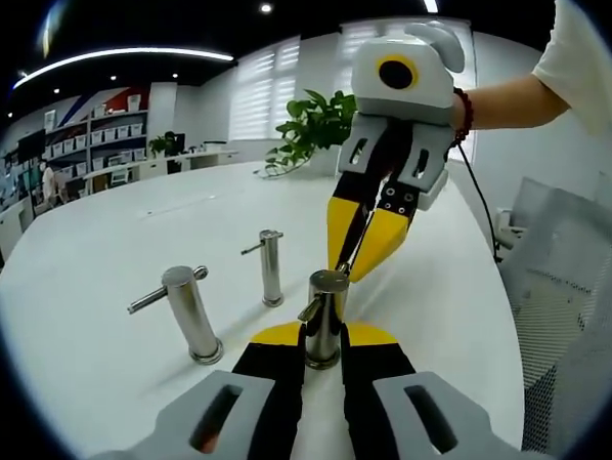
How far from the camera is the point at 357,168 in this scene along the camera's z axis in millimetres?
140

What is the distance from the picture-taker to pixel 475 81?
1.342 meters

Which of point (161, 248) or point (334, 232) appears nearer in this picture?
point (334, 232)

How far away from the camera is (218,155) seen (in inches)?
116.97

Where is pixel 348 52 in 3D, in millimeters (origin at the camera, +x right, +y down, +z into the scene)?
(514, -2335, 2106)

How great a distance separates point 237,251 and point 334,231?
16.0 centimetres

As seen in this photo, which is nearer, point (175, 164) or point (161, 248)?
point (161, 248)

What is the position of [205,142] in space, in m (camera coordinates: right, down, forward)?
(-1.975, -1.669, 3.635)

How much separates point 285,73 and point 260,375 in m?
3.773

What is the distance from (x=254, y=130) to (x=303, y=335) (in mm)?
4005

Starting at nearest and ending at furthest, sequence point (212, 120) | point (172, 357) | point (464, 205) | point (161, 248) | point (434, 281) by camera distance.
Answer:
point (172, 357) < point (434, 281) < point (161, 248) < point (464, 205) < point (212, 120)

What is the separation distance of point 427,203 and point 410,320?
100mm

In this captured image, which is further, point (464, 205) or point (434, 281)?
point (464, 205)

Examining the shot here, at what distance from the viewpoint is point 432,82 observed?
9.6 cm

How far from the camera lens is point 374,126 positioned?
146mm

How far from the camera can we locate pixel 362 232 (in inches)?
5.29

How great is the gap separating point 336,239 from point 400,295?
109mm

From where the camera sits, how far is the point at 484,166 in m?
1.587

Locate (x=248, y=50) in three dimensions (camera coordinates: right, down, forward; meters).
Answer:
(-1.237, -3.579, 3.131)

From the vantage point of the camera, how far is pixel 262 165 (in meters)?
1.117

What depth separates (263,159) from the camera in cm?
348.4

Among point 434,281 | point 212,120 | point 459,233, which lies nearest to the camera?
point 434,281

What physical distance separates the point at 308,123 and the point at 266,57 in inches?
140.37
